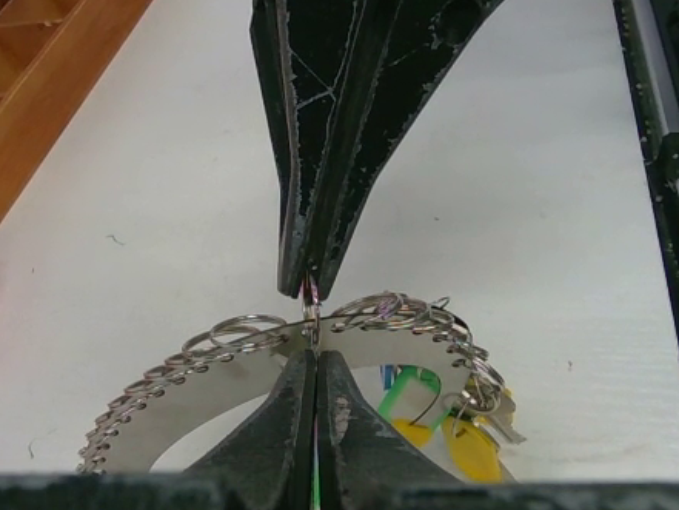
Determine whether the spot at (676, 438) is positioned at a distance of less than 100 mm from the camera. (yes/no)
No.
If I'm looking through this camera, how far away is the spot at (441, 74)?
~119 mm.
Report the depth value at the spot at (582, 404).
~249 mm.
Estimate the camera's range to the spot at (94, 446).
~175 mm.
The spot at (471, 14) is how far from the camera?
~109 mm.
